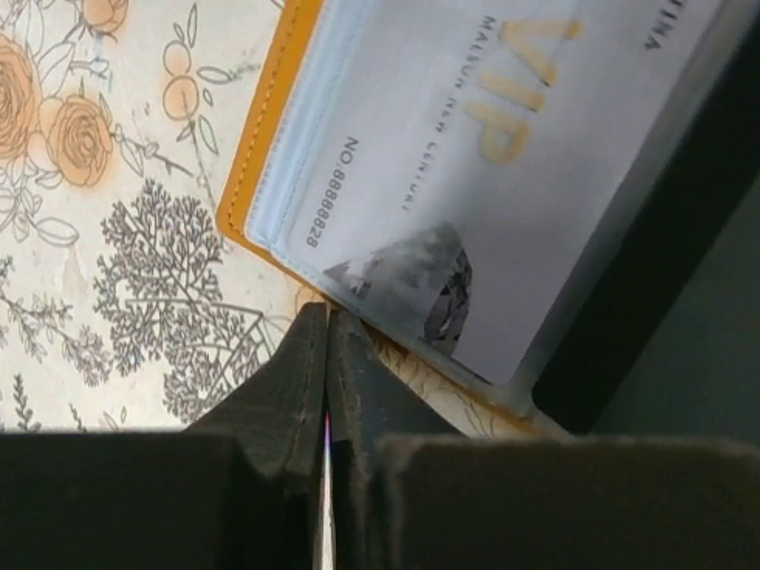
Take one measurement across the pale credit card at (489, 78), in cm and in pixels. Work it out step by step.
True size ~ 5.5 cm
Edge pixels: (371, 12), (633, 159)
Apparent size = sqrt((633 - 371)**2 + (159 - 12)**2) = 300 px
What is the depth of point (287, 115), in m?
0.142
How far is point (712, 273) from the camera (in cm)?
10.2
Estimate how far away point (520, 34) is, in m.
0.113
